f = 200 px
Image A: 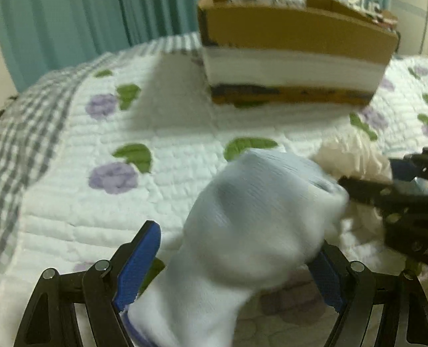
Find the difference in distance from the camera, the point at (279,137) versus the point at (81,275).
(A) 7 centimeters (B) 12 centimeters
(B)
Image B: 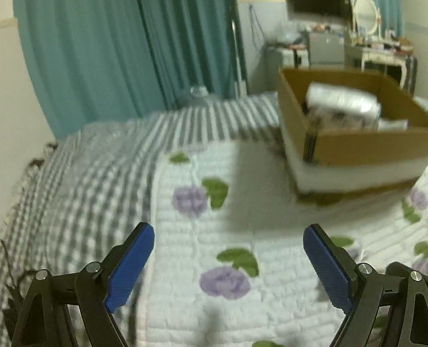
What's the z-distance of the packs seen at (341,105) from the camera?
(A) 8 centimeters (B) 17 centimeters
(B)
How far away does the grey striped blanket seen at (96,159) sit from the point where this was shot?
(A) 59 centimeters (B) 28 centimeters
(B)
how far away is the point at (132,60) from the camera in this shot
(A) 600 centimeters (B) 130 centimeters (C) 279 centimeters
(B)
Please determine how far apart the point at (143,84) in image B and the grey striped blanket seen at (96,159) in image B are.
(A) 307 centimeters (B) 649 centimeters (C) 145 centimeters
(C)
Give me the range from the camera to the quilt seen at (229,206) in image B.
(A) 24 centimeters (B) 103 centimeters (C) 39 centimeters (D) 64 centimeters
(A)
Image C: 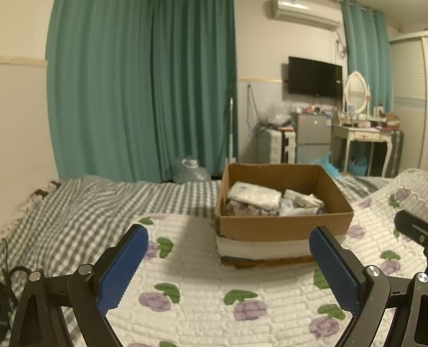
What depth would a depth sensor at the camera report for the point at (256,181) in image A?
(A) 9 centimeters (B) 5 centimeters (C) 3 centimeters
(A)
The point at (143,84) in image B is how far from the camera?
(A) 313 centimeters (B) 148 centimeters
(B)
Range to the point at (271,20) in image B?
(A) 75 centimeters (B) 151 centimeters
(B)
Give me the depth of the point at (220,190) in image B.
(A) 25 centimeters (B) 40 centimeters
(A)
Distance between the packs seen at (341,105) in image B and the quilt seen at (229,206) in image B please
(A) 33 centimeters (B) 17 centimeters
(B)
